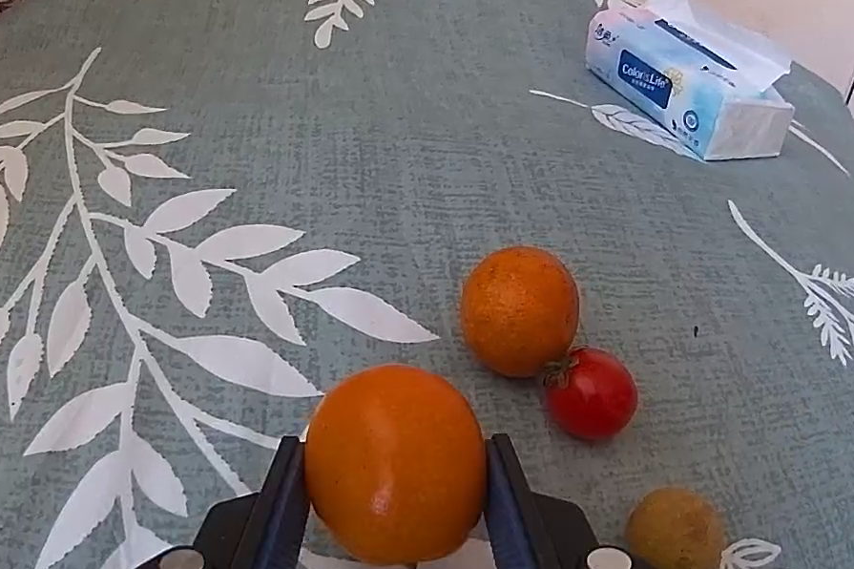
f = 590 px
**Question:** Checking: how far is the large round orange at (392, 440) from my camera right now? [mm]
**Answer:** 104 mm

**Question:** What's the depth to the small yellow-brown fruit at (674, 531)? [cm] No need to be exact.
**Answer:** 12 cm

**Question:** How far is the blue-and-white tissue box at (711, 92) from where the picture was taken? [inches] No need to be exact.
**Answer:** 11 in

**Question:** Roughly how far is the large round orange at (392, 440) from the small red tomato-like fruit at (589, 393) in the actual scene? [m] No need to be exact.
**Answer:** 0.07 m

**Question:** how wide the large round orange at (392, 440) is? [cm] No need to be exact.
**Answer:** 3 cm

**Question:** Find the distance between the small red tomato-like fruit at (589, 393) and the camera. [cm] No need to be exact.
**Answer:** 16 cm

